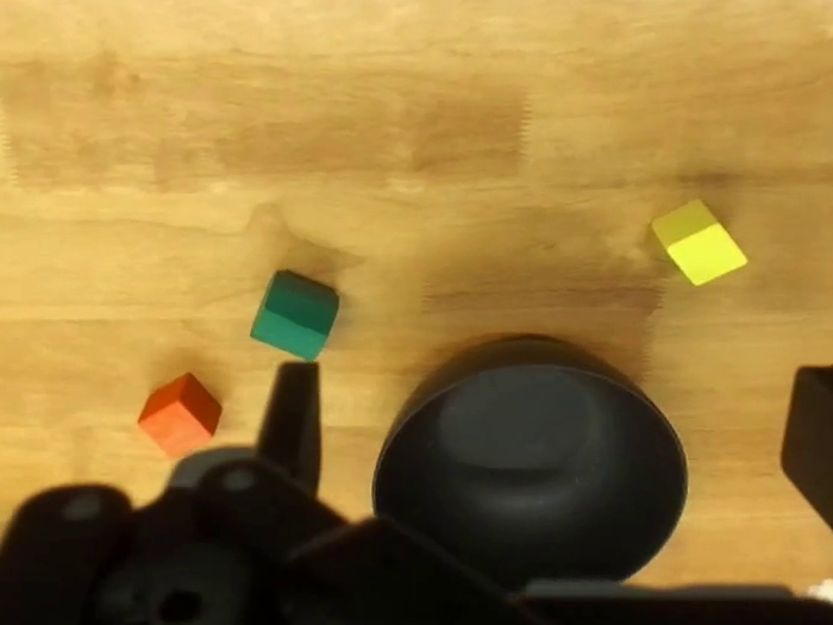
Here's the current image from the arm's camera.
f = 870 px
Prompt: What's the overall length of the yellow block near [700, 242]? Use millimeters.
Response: Best guess, 43 mm.

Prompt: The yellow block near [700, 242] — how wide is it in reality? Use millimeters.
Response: 29 mm or so.

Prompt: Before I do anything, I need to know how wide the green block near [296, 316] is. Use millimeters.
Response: Approximately 39 mm.

